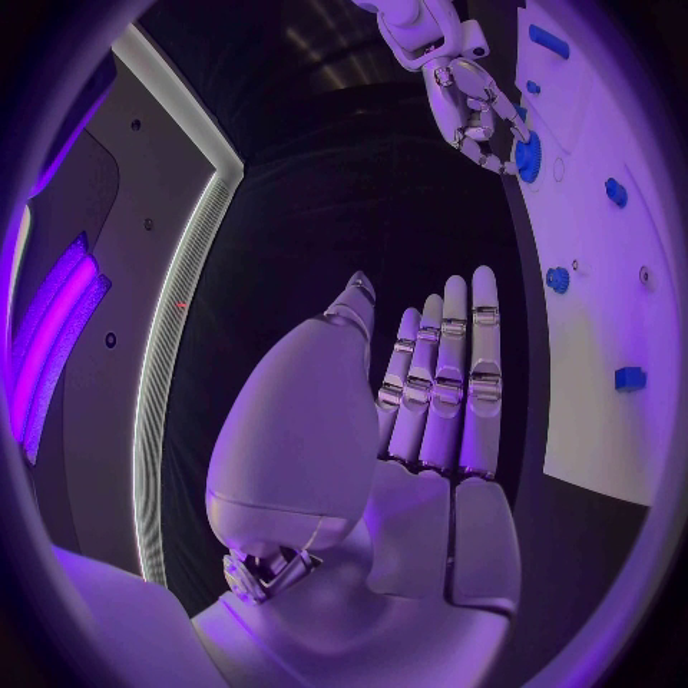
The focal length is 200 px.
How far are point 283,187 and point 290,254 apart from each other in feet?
1.691

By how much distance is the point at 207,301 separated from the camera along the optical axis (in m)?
0.947

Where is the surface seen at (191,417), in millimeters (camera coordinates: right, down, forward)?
(-772, 295, 759)

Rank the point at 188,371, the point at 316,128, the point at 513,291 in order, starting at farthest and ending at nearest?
the point at 316,128 → the point at 188,371 → the point at 513,291

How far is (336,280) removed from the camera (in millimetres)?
709

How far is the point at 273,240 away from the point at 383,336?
0.695m

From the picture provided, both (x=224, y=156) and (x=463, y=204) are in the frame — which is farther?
(x=224, y=156)

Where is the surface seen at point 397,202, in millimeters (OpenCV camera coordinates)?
(213, -472, 722)

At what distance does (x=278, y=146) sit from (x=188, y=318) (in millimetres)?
1240

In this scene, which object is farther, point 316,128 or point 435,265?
point 316,128

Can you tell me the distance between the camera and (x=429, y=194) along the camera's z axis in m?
0.688

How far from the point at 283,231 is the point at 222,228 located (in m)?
0.647

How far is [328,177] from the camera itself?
0.908m

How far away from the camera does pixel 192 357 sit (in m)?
0.866

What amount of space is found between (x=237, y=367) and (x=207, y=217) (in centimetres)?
102.1

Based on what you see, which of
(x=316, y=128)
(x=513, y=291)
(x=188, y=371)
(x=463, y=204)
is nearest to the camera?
(x=513, y=291)

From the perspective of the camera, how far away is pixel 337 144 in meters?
0.995

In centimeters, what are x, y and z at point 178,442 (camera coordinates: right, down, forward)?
(-88.9, 41.7, 74.8)

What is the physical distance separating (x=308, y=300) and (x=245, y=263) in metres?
0.483

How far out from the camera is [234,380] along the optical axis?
732mm

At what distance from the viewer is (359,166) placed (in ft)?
2.828

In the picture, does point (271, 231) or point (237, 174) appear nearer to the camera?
point (271, 231)

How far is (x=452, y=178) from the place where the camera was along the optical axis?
675 mm
